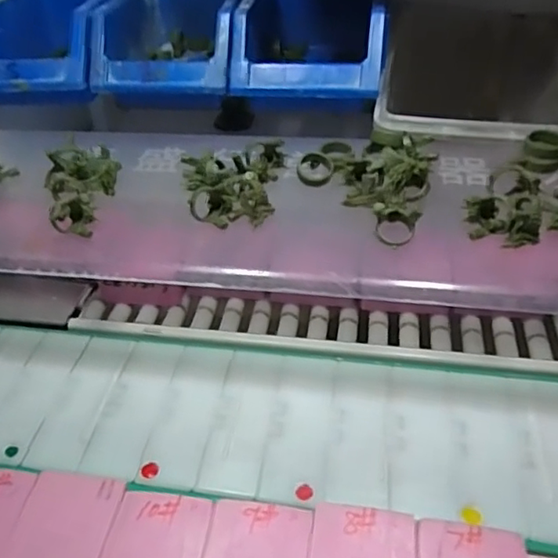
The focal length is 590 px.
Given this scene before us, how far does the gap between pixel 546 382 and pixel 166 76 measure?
1.238ft

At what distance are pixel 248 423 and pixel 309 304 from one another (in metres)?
0.128

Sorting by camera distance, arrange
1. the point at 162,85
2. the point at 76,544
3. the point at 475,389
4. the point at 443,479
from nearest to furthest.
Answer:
the point at 76,544 → the point at 443,479 → the point at 475,389 → the point at 162,85

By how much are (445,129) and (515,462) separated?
9.51 inches

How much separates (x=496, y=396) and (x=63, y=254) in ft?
0.986

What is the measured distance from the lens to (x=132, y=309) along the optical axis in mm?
487

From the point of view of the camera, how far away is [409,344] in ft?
1.473

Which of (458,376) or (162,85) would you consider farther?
(162,85)

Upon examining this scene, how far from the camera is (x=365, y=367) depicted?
42.0 centimetres

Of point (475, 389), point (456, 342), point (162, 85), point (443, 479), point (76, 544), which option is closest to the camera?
point (76, 544)

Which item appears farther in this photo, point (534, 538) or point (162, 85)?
point (162, 85)

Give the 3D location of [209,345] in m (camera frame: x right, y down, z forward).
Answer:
(-0.052, 0.050, 0.443)

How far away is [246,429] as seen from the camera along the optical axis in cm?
38.2

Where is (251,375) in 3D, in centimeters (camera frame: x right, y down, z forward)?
(-1.9, 6.8, 41.4)

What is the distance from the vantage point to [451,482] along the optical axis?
1.150 ft

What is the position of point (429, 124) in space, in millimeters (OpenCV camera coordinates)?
(116, -119, 451)

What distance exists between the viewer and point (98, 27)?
19.55 inches

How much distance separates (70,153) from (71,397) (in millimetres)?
183

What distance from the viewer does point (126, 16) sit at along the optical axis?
1.758ft

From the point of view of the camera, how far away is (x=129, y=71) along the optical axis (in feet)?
1.635

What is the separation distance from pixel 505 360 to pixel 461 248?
90 mm

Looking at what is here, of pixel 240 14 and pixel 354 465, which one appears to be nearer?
pixel 354 465

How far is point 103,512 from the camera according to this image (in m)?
0.324
